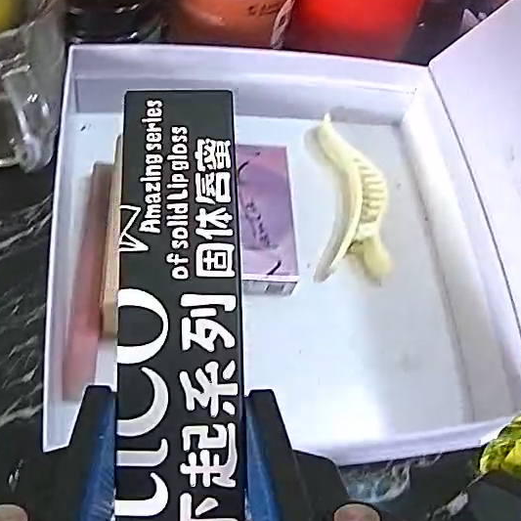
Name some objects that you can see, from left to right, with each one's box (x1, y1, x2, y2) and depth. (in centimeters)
- small purple box: [237, 144, 299, 294], 30.6 cm
- yellow hair claw clip: [316, 116, 393, 282], 33.6 cm

